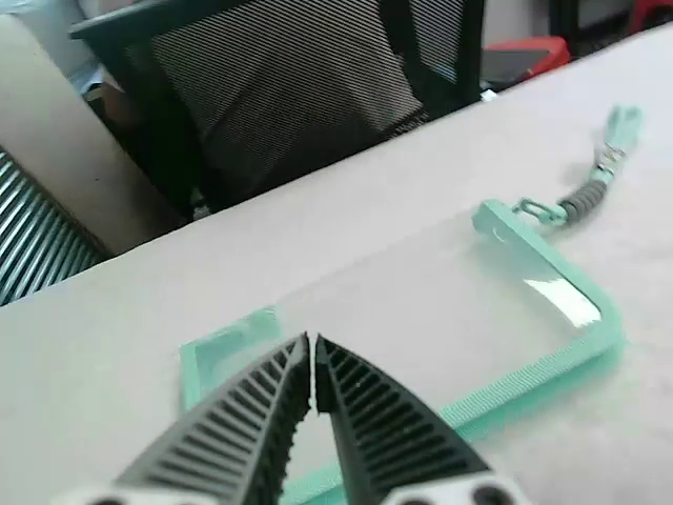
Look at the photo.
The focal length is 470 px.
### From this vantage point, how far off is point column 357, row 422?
9.9 cm

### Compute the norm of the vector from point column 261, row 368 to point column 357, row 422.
2.7 cm

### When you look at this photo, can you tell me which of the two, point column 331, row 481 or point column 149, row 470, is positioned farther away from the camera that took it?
point column 331, row 481

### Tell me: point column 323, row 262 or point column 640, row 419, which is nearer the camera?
point column 640, row 419

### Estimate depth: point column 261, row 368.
11.2 cm

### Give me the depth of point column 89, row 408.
33.7 cm

